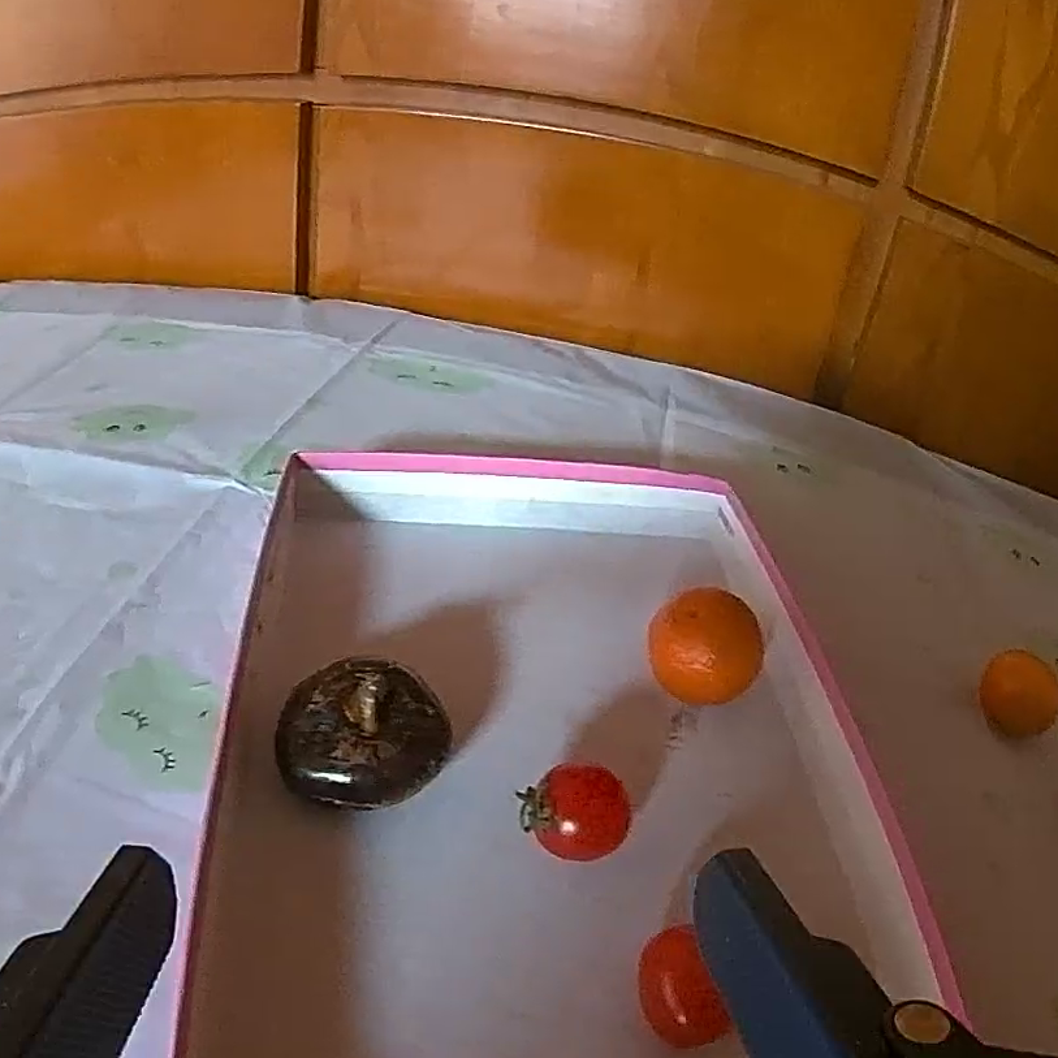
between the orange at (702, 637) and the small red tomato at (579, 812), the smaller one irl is the small red tomato.
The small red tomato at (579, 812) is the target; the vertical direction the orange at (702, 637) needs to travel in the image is down.
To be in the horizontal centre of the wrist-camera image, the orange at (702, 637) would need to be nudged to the left.
